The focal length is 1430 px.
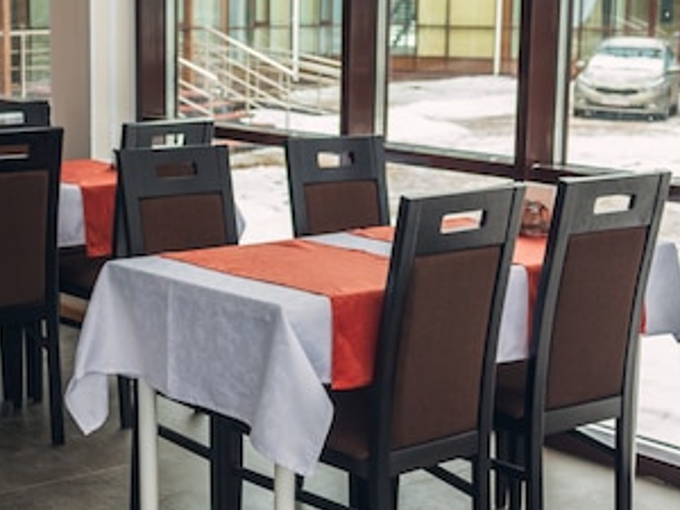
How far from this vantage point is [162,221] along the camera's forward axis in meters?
3.76

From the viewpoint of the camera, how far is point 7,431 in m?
4.45

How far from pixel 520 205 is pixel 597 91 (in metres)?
1.67

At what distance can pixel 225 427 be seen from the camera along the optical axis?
3206mm

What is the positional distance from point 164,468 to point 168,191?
0.88 meters

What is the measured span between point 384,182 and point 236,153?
1786 millimetres

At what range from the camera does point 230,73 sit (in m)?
6.07

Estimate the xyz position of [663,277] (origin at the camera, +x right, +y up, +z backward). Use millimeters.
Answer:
(805, -57, -3651)

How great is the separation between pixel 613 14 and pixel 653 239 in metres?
1.37

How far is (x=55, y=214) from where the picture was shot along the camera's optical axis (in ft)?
13.8

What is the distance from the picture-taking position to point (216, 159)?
12.8 feet

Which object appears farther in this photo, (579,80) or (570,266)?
(579,80)

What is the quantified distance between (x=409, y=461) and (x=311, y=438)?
0.82ft

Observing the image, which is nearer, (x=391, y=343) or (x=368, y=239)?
(x=391, y=343)

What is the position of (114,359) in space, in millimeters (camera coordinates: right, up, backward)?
(-508, -235, -3203)

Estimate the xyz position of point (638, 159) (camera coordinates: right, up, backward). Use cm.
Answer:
(91, 29, -448)

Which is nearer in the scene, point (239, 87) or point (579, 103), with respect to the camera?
point (579, 103)

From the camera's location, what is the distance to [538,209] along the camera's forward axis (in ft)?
11.9

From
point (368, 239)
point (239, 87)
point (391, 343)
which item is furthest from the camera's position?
point (239, 87)

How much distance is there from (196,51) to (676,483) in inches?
121

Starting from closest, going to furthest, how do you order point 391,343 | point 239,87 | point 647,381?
1. point 391,343
2. point 647,381
3. point 239,87

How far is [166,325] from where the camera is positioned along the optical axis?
10.1 feet

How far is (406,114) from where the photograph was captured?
5217 mm
